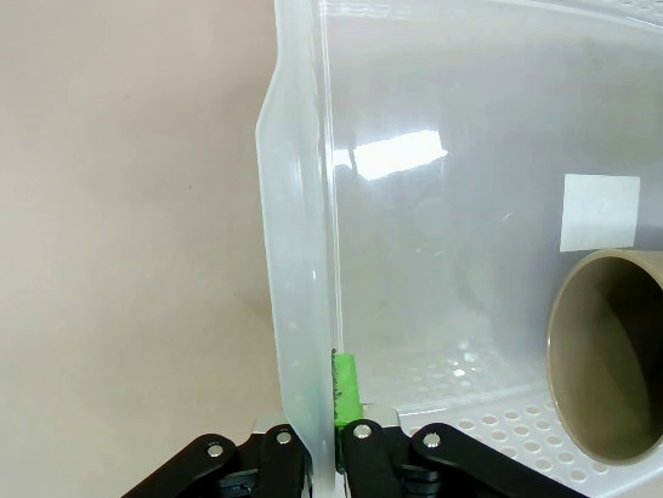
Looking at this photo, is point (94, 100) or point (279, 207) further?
point (94, 100)

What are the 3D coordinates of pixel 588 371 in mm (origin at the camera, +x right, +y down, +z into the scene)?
(124, 58, 181)

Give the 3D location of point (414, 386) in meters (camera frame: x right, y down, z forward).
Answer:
(0.040, 0.066, 0.202)

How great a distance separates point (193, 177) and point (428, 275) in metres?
0.113

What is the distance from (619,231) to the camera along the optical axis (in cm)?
18.2

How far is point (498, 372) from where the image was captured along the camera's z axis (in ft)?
0.664

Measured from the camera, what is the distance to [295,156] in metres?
0.090

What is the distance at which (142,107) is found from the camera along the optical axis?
182 mm

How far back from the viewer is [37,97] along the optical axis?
17.9 centimetres

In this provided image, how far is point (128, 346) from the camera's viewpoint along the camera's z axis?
218 mm

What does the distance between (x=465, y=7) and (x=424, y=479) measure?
0.168m

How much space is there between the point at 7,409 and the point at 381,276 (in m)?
0.276

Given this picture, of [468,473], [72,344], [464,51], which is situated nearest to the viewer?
[468,473]

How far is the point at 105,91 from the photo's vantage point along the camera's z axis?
18.0 centimetres

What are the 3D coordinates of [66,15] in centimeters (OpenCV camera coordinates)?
(-12.8, -11.5, 16.5)

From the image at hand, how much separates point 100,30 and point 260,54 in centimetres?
8.0

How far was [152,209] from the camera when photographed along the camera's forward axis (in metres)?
0.197

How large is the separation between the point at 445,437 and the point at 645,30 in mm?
207

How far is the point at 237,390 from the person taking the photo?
0.727 feet

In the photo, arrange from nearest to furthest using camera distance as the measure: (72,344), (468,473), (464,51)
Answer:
(468,473) → (464,51) → (72,344)

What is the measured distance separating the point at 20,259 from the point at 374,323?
197 mm

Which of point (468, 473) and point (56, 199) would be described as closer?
point (468, 473)

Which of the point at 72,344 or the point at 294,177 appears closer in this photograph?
the point at 294,177
